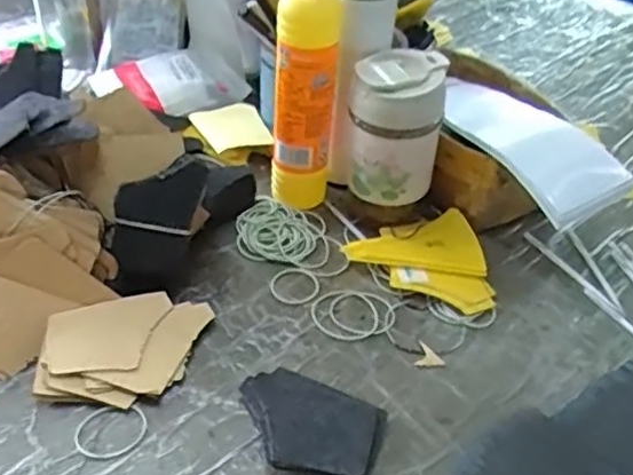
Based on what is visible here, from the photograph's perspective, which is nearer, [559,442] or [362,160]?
[559,442]

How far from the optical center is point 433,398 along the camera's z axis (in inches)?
19.92

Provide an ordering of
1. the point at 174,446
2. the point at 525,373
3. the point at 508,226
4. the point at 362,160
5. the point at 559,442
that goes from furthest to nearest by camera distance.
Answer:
the point at 508,226 > the point at 362,160 > the point at 525,373 > the point at 174,446 > the point at 559,442

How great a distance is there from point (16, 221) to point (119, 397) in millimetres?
156

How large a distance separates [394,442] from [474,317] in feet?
0.466

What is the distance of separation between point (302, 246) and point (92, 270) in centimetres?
18.9

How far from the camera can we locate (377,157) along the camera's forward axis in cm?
58.1

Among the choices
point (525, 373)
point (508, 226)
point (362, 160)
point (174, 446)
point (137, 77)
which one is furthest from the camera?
point (137, 77)

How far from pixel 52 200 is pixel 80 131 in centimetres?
7.4

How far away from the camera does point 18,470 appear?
0.438 metres

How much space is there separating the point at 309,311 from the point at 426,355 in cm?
10.1

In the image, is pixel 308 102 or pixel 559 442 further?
pixel 308 102

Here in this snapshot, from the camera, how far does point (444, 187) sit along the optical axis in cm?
63.8

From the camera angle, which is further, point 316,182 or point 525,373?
point 316,182

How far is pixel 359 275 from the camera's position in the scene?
1.946 ft

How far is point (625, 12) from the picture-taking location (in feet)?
3.360

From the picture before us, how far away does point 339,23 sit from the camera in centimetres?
56.8

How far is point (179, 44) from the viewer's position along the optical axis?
82.9 cm

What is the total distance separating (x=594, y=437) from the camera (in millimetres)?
418

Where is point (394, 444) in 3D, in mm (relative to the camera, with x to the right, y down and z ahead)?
(54, 144, 472)

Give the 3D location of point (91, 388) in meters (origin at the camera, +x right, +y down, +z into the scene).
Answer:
(-0.161, 0.108, 0.479)

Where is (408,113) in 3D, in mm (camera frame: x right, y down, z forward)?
(77, -104, 560)

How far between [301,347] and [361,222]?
16.1 centimetres
